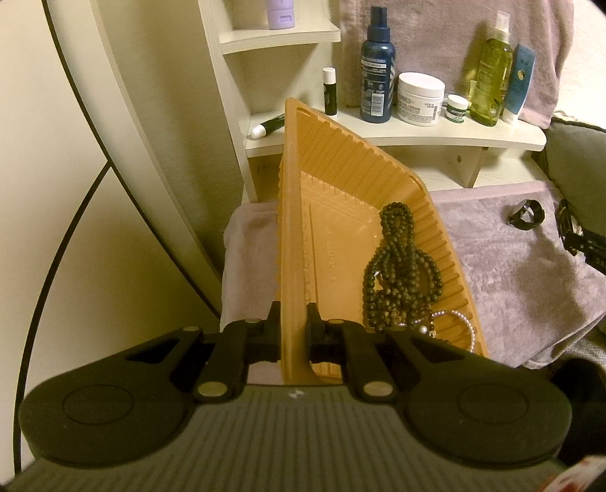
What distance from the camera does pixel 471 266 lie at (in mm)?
303

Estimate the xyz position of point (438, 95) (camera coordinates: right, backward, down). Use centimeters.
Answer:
(17.7, -29.4, -18.4)

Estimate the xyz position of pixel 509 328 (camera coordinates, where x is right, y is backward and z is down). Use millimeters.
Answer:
(244, -248, 103)

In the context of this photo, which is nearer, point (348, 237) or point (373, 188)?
point (348, 237)

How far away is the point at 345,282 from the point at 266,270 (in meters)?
0.12

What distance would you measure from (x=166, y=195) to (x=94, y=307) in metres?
0.22

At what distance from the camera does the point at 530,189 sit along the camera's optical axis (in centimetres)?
38.0

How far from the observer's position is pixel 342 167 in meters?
0.31

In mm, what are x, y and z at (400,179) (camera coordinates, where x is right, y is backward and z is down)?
(128, -334, -76)

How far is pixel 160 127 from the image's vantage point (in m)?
0.38

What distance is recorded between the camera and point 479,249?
12.48 inches

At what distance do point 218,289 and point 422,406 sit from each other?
0.69 metres

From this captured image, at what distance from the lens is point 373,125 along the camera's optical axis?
335mm

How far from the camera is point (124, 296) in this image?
14.35 inches

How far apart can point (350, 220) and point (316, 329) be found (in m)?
0.22

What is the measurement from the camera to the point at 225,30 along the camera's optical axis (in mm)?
237

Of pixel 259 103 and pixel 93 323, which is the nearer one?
pixel 93 323

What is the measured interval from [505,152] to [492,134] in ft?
0.59

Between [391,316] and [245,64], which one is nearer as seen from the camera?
[391,316]

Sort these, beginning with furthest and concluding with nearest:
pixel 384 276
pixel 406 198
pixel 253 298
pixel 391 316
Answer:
pixel 406 198
pixel 253 298
pixel 384 276
pixel 391 316

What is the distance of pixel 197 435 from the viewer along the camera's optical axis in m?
0.04

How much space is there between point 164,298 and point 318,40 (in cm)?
49.4

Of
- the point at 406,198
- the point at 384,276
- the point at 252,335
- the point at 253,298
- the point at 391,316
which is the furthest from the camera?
the point at 406,198
